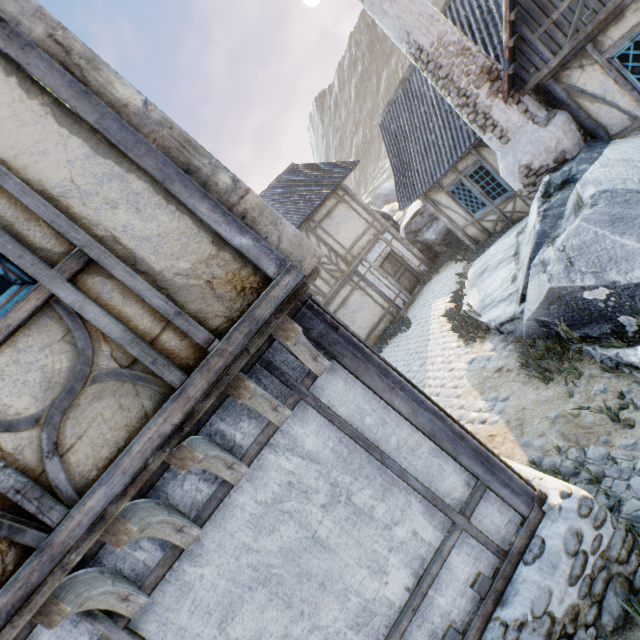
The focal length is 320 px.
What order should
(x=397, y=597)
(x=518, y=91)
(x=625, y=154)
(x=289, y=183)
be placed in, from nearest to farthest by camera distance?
(x=397, y=597) → (x=625, y=154) → (x=518, y=91) → (x=289, y=183)

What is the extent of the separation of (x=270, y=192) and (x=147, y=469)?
53.0 ft

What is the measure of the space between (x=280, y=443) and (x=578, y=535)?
2697 millimetres

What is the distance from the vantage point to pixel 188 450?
1962mm

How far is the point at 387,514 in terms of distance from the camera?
264cm

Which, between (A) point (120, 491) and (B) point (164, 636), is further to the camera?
(B) point (164, 636)

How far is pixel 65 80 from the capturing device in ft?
6.16

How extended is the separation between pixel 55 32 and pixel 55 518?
287 cm

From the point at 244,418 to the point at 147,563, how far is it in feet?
3.78

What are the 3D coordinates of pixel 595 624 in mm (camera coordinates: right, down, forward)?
(2320, 2565, 2695)

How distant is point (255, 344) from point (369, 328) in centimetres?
1186

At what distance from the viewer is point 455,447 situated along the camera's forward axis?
2.79m

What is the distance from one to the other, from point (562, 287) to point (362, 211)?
35.7ft

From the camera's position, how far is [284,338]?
2.16 m

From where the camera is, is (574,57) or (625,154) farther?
(574,57)

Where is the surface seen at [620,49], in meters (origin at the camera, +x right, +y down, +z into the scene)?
(5.37, -4.84, 5.72)

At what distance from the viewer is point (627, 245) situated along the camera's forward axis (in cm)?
403

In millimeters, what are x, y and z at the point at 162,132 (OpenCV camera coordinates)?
(-1029, -1225, 2090)

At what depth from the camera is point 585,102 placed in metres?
6.55

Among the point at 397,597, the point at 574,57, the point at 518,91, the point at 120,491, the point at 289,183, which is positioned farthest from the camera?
the point at 289,183

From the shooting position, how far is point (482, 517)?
9.23 ft

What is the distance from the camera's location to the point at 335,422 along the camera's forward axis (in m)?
2.59

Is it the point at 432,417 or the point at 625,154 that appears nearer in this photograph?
the point at 432,417
